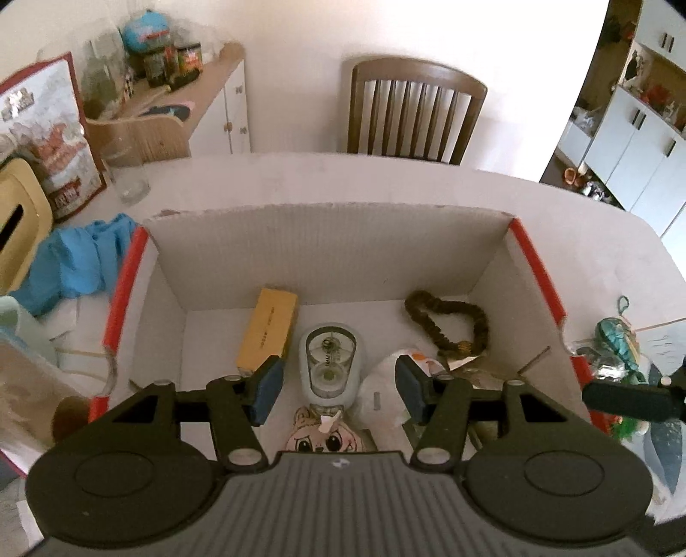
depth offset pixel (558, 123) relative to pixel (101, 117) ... 57.5 centimeters.
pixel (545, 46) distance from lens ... 72.1 centimeters.
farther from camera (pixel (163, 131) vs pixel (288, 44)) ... Pixel (288, 44).
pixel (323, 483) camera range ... 5.1 centimeters.
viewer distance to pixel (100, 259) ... 25.6 centimeters.
